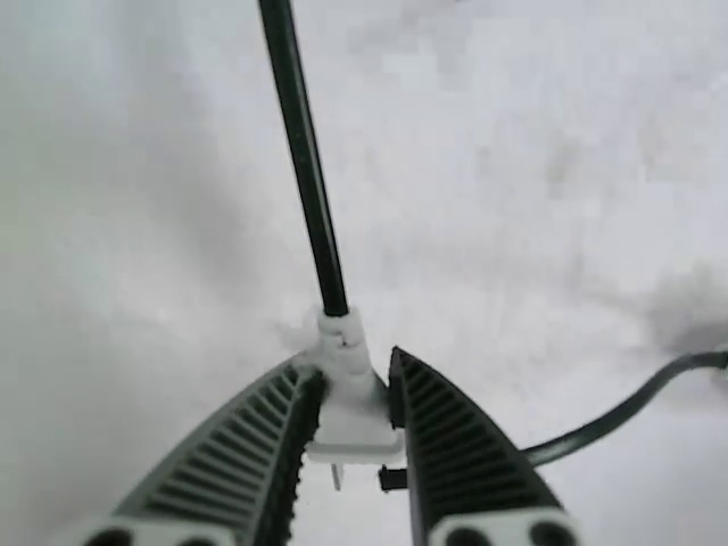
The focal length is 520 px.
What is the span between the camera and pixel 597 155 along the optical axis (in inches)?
6.18

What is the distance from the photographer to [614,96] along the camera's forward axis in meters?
0.15

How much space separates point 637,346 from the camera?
0.19 metres

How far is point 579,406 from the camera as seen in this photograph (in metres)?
0.21

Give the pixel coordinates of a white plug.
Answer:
(346, 415)

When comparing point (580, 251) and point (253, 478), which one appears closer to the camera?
point (253, 478)

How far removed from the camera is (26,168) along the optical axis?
0.15 meters

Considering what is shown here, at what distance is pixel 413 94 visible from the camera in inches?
5.78

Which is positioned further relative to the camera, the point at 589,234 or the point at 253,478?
the point at 589,234

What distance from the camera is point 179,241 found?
0.552 ft

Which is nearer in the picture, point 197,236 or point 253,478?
point 253,478

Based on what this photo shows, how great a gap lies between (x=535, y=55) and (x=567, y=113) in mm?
20

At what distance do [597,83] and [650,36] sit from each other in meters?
0.02

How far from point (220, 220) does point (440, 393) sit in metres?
0.09

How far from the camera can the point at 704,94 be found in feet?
0.49

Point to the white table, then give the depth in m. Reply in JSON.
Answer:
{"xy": [570, 137], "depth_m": 0.154}

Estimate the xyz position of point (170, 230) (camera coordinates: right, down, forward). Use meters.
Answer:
(-0.059, -0.012, 0.166)

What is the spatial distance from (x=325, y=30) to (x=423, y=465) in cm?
11.0

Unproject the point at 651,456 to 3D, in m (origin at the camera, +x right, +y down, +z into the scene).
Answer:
(0.127, 0.081, 0.221)
